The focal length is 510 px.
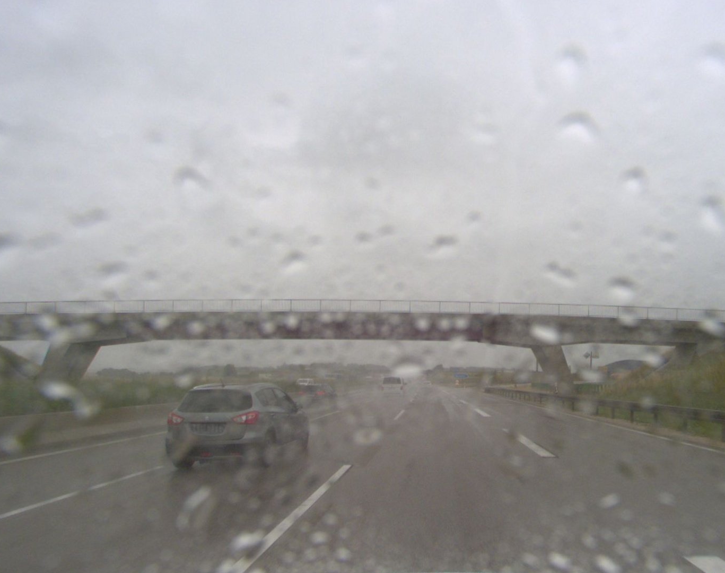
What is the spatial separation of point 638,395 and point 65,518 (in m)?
27.2

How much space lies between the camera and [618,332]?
41.3 metres

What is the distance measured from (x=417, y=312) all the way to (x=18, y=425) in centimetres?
3808

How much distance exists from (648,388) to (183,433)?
1048 inches

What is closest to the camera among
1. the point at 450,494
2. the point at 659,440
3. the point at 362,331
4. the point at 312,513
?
the point at 312,513

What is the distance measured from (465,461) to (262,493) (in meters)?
4.03

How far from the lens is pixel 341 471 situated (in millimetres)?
8585

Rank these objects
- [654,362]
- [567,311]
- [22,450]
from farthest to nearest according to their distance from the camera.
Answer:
1. [654,362]
2. [567,311]
3. [22,450]

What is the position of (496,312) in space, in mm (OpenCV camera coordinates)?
(11234, 2088, 41861)

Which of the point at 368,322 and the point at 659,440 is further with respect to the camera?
the point at 368,322

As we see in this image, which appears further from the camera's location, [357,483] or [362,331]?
[362,331]

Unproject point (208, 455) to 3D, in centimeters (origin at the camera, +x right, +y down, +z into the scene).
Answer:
(-210, 231, 715)

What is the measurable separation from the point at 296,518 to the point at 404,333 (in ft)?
126

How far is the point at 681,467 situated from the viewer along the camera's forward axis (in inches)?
307

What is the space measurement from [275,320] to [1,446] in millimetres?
31942

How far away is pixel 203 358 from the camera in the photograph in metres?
7.44

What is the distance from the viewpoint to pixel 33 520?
6.14 m

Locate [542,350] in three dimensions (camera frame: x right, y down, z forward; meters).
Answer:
(15.65, 5.31, 42.46)

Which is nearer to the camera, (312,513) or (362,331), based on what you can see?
(312,513)

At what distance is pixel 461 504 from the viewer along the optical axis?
5918mm

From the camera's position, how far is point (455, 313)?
42.2 meters

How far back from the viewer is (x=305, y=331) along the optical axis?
147 feet

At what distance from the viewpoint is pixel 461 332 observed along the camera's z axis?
43156 mm
